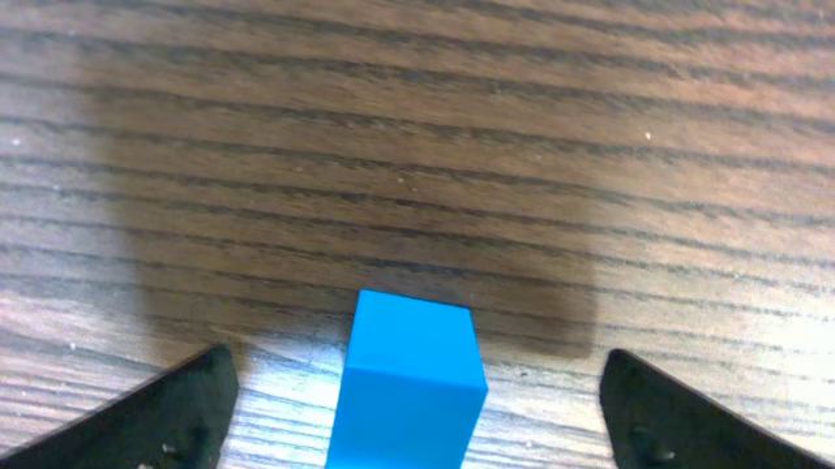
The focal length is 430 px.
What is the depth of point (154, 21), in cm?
8.0
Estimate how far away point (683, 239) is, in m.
0.099
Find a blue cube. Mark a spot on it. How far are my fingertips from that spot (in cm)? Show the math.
Where the fingertips would meet: at (417, 370), depth ≈ 9.9 cm
Blue cube: at (412, 392), depth ≈ 7.7 cm
Ahead = object depth − fingertip depth = 7.7 − 9.9 = -2.2 cm
Right of the fingertips ≈ -0.1 cm
Down from the fingertips ≈ -0.3 cm
Straight-line distance = √(ahead² + right² + down²) = √((-2.2)² + (-0.1)² + (-0.3)²) = 2.2 cm
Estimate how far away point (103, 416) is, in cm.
6.5
